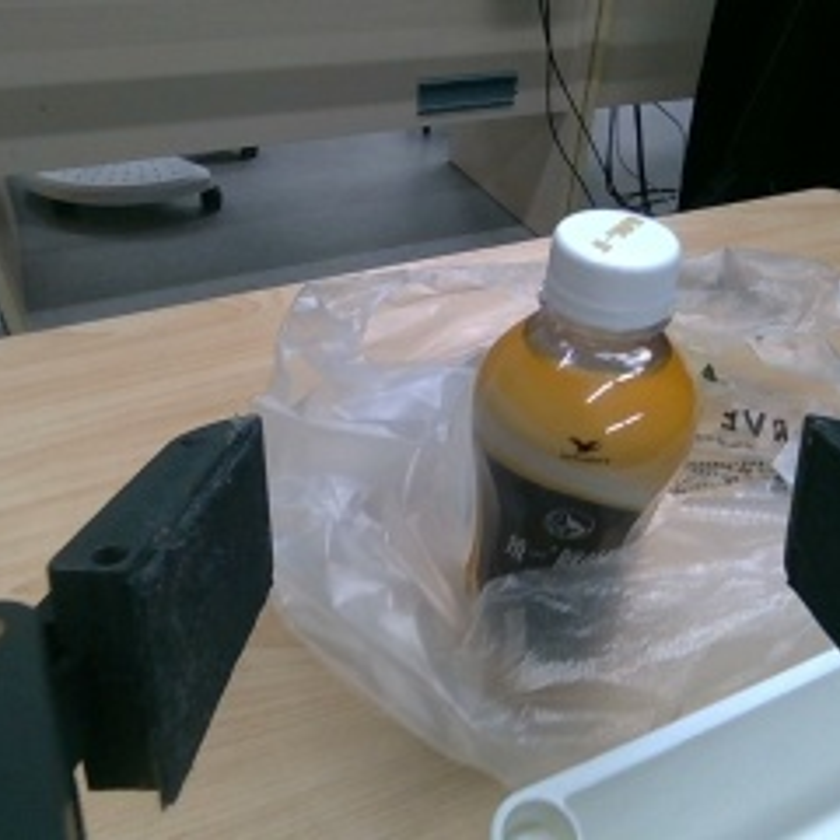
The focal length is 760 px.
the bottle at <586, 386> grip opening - 2.2 in
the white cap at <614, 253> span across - 1.1 in
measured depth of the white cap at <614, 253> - 6.6 in
